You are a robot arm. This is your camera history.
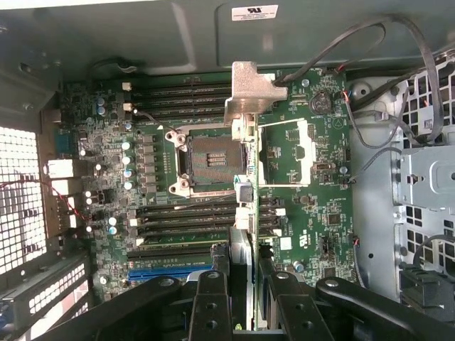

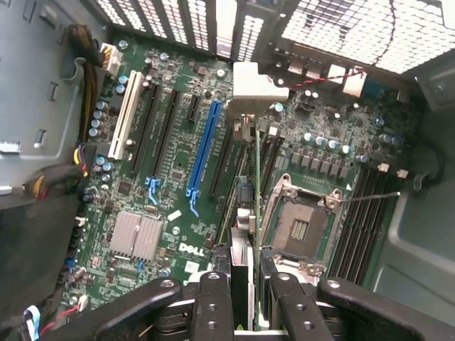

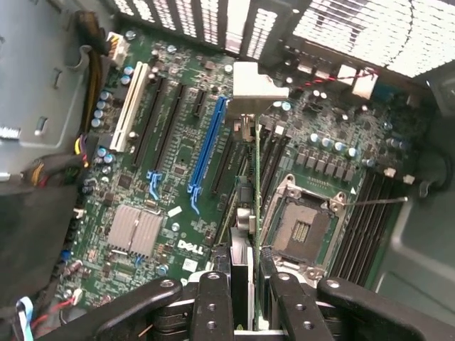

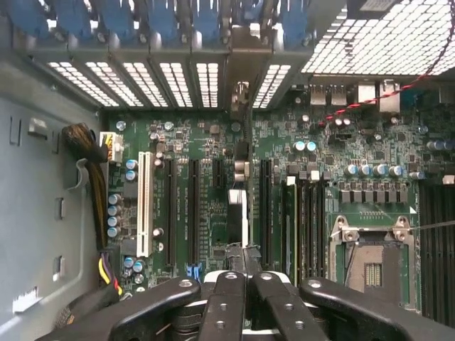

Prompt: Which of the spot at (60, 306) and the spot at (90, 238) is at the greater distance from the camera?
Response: spot at (90, 238)

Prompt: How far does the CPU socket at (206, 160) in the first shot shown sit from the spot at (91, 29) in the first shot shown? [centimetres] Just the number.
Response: 15.0

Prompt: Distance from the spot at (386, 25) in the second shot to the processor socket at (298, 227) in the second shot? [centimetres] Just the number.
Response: 18.8

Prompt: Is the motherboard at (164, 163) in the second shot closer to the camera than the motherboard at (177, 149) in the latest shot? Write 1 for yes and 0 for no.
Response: 0

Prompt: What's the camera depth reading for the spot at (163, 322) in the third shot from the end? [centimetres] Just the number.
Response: 9.5

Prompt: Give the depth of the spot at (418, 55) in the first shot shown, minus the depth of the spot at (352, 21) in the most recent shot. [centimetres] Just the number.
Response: 13.7

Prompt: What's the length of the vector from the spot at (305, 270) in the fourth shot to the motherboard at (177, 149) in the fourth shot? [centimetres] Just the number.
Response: 15.1

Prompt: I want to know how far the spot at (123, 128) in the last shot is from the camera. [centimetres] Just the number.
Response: 24.3

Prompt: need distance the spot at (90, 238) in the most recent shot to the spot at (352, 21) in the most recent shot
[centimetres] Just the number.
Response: 23.5

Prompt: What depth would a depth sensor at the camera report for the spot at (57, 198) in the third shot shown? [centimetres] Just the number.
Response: 22.2

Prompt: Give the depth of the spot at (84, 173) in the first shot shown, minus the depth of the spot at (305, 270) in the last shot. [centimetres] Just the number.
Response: 5.0

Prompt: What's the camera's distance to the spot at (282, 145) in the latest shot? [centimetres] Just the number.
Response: 24.7

